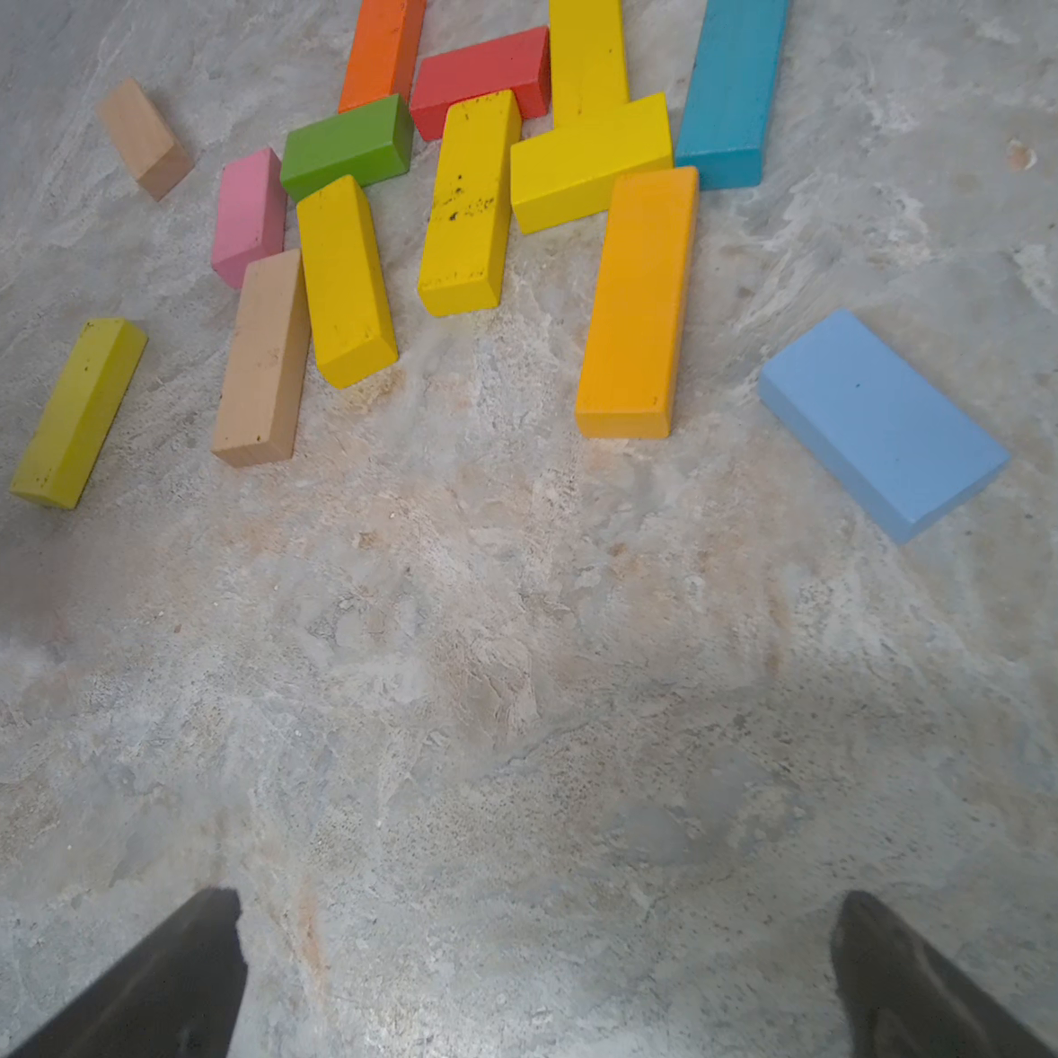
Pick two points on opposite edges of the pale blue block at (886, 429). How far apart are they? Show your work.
True span ~ 6.0 cm
Endpoints: (798, 339), (956, 502)
Span in the image = sqrt((956 - 798)**2 + (502 - 339)**2) = 227 px
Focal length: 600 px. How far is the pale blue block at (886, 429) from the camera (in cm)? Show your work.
Depth = focal length * true span / span in the image = 600 * 6.0 / 227 = 15.9 cm
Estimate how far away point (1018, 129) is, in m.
0.192
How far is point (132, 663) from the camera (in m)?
0.245
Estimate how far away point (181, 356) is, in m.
0.296
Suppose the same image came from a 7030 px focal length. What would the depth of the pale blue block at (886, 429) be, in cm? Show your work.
Depth = focal length * true span / span in the image = 7030 * 6.0 / 227 = 185.8 cm
